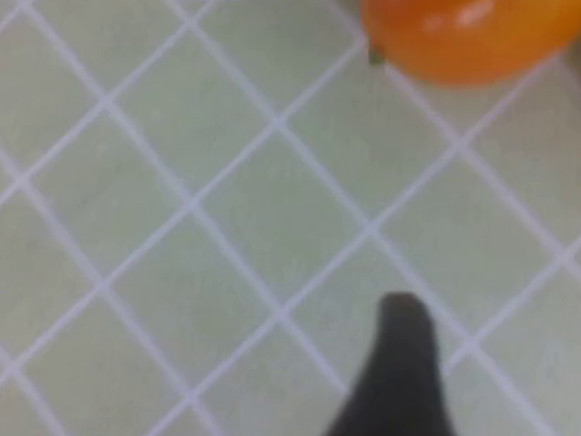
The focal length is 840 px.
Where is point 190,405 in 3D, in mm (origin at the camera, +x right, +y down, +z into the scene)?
(-33, 61, 279)

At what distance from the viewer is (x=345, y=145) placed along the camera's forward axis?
11.12 inches

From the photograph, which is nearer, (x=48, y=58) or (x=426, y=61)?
(x=426, y=61)

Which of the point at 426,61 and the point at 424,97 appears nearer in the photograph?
the point at 426,61

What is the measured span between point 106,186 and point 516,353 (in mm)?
147

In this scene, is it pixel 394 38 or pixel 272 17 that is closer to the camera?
pixel 394 38

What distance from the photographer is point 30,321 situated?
0.29 metres

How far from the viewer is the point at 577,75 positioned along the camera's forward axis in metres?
0.27

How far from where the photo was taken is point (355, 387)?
0.893ft

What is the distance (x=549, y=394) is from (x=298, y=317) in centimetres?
8.1

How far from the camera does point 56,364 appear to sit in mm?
287

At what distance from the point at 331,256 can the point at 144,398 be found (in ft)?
0.25

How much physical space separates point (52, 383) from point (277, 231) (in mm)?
90

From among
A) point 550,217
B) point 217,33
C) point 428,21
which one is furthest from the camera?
point 217,33

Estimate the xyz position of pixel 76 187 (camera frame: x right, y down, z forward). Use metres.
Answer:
(-0.074, -0.011, 0.295)

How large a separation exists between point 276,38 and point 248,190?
0.05 m

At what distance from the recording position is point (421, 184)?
277 mm

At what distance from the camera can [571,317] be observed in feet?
0.87

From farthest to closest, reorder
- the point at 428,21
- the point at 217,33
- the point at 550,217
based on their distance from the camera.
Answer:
the point at 217,33 > the point at 550,217 > the point at 428,21

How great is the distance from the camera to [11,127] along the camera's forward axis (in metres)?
0.30

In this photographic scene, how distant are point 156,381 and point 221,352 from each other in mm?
24

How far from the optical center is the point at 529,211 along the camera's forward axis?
27.1 cm

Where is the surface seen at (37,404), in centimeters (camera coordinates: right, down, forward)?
(-8.4, 6.2, 28.6)
